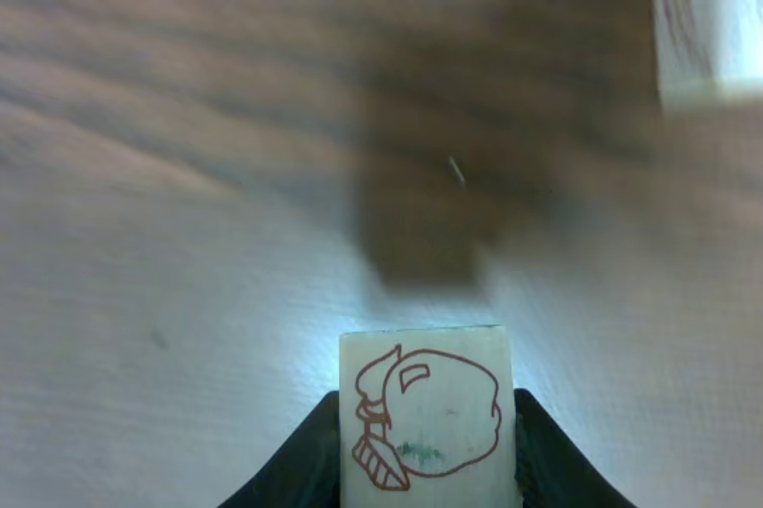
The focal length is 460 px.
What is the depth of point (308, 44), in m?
0.12
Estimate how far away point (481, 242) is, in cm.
13.1
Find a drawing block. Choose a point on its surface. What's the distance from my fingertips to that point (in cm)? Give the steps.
Where the fingertips would meet: pixel (421, 417), depth ≈ 9.5 cm
Drawing block: pixel (427, 381), depth ≈ 7.9 cm
Ahead = object depth − fingertip depth = 7.9 − 9.5 = -1.6 cm
Right of the fingertips ≈ 0.1 cm
Down from the fingertips ≈ -1.2 cm
Distance = √(ahead² + right² + down²) = √((-1.6)² + 0.1² + (-1.2)²) = 2.0 cm
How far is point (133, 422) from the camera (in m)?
0.15
